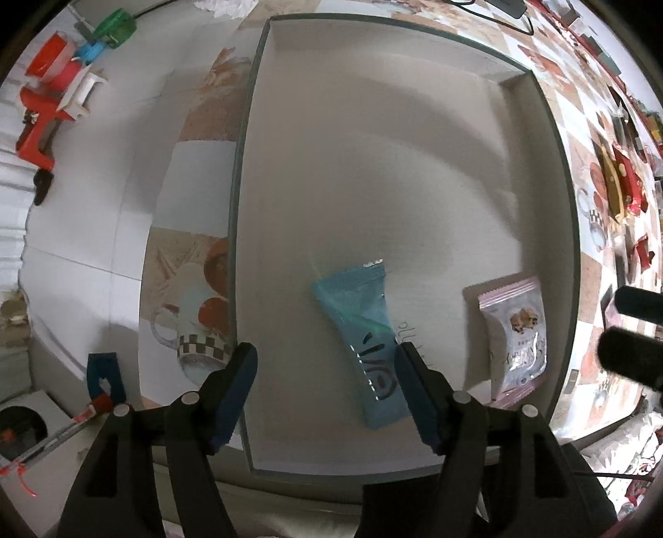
### Say the depth of the spot at x=393, y=324. Use inches. Leave out the unit.
5.4

### What's the distance from my viewpoint to the spot at x=370, y=277 in inches? Leave out the unit.
5.1

### What's the z-distance of the spot at x=151, y=112 from the camera in inches? Leave out the unit.
27.5

